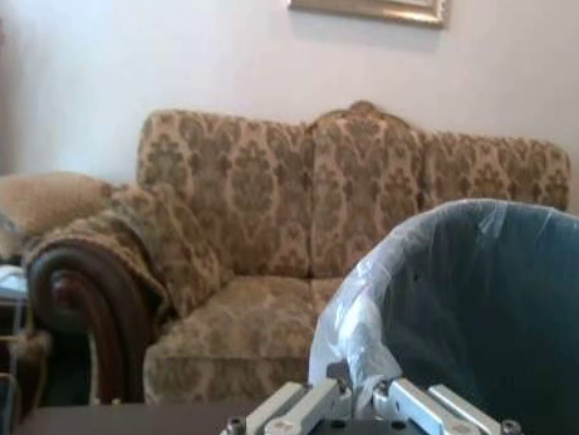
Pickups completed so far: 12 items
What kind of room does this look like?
It looks like a living room with a patterned, ornate sofa against a pale wall.
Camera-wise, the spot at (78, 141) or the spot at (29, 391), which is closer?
The spot at (29, 391).
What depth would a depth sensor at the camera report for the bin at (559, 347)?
Around 0.27 m.
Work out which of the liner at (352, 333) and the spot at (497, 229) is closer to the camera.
The liner at (352, 333).
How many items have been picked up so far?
So far, 12 items have been picked up.
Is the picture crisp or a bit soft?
A bit soft and grainy
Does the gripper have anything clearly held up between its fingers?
No, nothing clearly held up
